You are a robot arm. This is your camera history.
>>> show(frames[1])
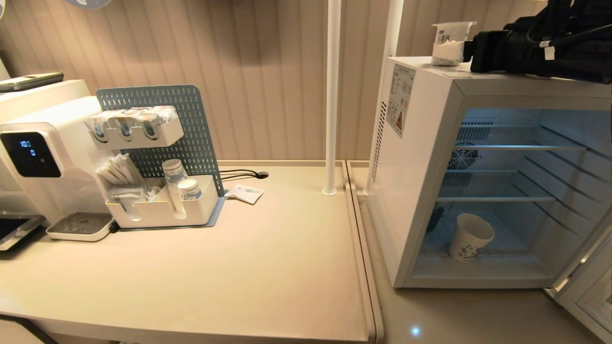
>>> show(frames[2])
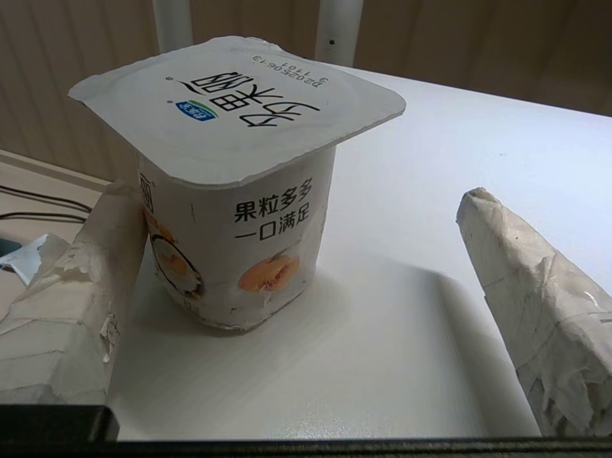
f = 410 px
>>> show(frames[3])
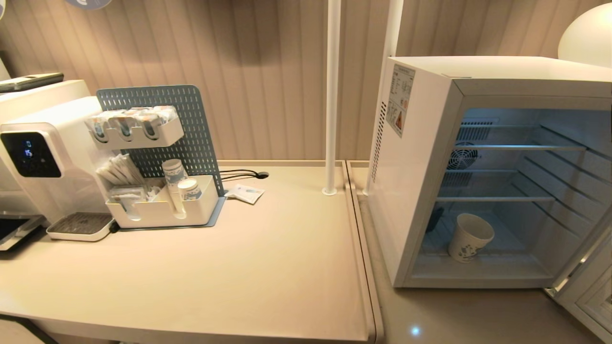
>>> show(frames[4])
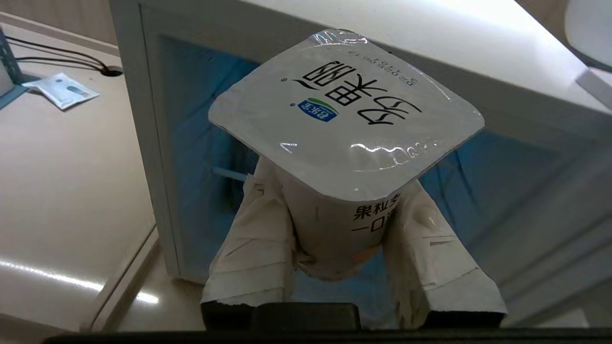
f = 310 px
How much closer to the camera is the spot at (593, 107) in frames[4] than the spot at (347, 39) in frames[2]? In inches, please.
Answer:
4.8 inches
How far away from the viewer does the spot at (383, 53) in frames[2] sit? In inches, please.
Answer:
~21.7 inches
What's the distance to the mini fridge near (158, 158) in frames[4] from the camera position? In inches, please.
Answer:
~12.0 inches
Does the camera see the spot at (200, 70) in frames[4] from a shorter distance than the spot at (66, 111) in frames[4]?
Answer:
yes
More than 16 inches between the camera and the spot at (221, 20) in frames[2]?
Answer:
yes
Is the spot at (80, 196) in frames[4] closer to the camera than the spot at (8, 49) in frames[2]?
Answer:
yes
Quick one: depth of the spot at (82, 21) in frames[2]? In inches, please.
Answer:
~24.9 inches
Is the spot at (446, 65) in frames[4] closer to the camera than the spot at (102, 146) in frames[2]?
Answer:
yes
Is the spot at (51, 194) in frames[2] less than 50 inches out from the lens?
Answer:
yes
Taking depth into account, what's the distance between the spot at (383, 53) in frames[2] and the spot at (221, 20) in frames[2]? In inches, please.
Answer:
~9.1 inches
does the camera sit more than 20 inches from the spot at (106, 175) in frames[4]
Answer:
yes
